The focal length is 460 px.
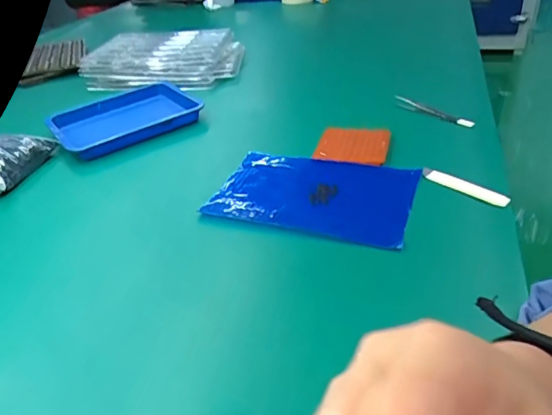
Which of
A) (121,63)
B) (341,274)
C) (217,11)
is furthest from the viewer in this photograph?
(217,11)

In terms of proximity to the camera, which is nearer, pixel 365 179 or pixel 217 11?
pixel 365 179

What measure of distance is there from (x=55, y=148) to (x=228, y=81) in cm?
34.5

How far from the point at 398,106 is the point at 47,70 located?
75.0 cm

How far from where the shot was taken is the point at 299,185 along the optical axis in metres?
0.540

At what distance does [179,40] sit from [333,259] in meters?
0.686

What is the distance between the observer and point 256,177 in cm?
57.3

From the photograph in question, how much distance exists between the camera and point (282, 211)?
49.6cm

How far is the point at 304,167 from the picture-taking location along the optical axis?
580 mm

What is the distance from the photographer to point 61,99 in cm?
93.8

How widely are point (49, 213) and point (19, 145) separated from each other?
0.150 m

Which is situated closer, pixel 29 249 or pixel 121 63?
pixel 29 249

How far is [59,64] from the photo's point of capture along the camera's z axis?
98.0 centimetres

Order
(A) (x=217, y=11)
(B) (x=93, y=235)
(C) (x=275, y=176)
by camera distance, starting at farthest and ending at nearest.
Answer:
1. (A) (x=217, y=11)
2. (C) (x=275, y=176)
3. (B) (x=93, y=235)

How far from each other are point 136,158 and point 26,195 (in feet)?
0.492

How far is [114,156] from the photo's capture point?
2.151 feet

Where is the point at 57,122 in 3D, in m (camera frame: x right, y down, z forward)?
(-0.350, -0.135, 0.732)

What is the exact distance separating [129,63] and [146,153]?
1.012 ft

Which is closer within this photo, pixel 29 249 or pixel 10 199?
pixel 29 249

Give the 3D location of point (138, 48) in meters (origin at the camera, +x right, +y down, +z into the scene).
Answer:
(-0.280, -0.325, 0.934)

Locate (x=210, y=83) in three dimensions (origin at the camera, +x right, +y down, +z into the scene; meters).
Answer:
(-0.124, -0.233, 0.861)

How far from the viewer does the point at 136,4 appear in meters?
1.563

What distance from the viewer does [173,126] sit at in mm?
709
